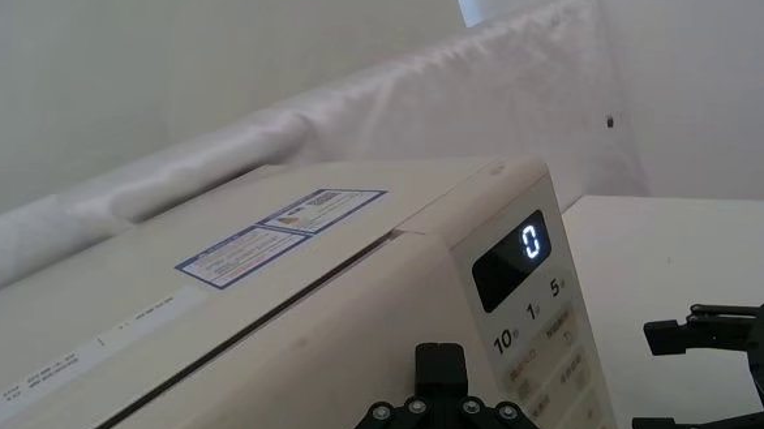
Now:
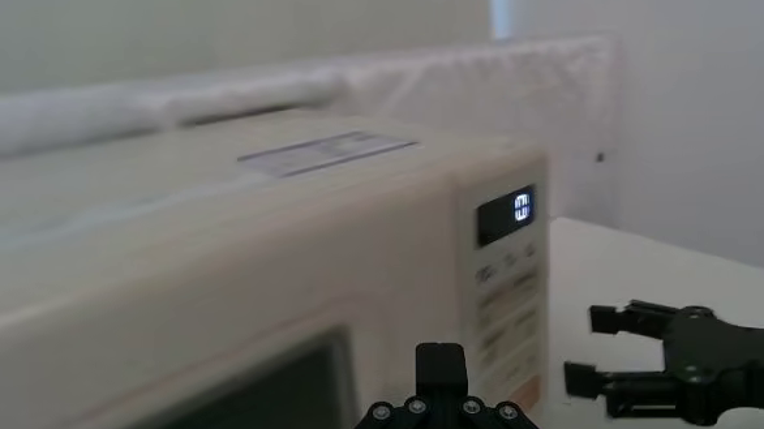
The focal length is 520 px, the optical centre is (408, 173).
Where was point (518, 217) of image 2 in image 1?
[530, 254]
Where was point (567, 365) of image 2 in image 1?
[638, 422]
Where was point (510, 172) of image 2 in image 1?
[507, 206]
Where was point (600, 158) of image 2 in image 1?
[609, 123]
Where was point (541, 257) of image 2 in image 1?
[571, 288]
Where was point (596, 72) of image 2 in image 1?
[580, 35]
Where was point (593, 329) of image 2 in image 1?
[654, 352]
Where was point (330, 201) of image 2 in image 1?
[274, 324]
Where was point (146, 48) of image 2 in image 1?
[88, 141]
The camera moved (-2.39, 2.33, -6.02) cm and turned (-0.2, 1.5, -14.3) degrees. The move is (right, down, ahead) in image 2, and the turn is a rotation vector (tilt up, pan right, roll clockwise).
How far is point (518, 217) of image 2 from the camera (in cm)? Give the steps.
Same point in image 1: (530, 254)
Lens distortion: small
With the camera's turn undone = (530, 254) rotated by (0.2, -1.5, 14.3) degrees = (492, 278)
Disparity in y = 278 - 217 = 61 px
Pixels from centre = 278 - 173 = 105 px
Depth = (focal length * move down - pixels from centre * move ahead) / disparity = (520 * 2.33 - 105 * (-6.02)) / 61 = (1211.6 - (-632.1)) / 61 = 1843.7 / 61 = 30.2 cm
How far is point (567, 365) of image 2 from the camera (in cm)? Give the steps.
Same point in image 1: (638, 422)
Lens distortion: small
With the camera's turn undone = (638, 422) rotated by (0.2, -1.5, 14.3) degrees = (554, 464)
Disparity in y = 464 - 365 = 99 px
Pixels from centre = 464 - 173 = 291 px
Depth = (focal length * move down - pixels from centre * move ahead) / disparity = (520 * 2.33 - 291 * (-6.02)) / 99 = (1211.6 - (-1751.82)) / 99 = 2963.42 / 99 = 29.9 cm
